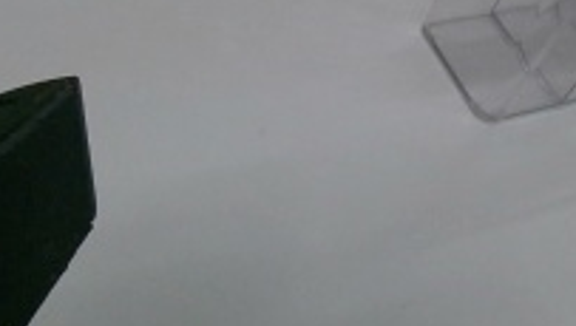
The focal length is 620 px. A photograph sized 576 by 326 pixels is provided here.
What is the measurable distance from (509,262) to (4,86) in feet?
0.618

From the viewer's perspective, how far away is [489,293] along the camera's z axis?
0.684ft

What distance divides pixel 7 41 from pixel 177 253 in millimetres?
107

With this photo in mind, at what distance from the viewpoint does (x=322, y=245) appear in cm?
21.0

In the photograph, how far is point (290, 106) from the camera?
0.239 metres

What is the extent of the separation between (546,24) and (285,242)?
0.382ft

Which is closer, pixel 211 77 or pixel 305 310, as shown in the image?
pixel 305 310

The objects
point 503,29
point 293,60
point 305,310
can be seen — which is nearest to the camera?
point 305,310

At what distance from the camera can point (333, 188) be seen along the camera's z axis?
22.2 centimetres

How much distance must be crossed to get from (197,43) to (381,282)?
0.119 meters

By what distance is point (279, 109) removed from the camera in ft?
0.781

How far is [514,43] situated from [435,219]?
72 mm

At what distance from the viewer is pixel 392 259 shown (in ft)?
0.691

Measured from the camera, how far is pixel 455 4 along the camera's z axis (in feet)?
0.811

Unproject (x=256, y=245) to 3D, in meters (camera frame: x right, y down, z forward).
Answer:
(-0.009, 0.026, 0.206)

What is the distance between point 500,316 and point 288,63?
125mm

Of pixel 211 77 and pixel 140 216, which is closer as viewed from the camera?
pixel 140 216

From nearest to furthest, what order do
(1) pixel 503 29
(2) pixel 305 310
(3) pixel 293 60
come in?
(2) pixel 305 310
(1) pixel 503 29
(3) pixel 293 60

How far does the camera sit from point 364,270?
0.678 feet

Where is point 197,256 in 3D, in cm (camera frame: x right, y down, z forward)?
(-2.8, 2.9, 20.1)

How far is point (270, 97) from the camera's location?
0.788 ft

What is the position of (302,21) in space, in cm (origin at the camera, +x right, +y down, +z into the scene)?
(0.7, -6.2, 26.6)

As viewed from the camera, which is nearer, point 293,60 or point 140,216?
point 140,216
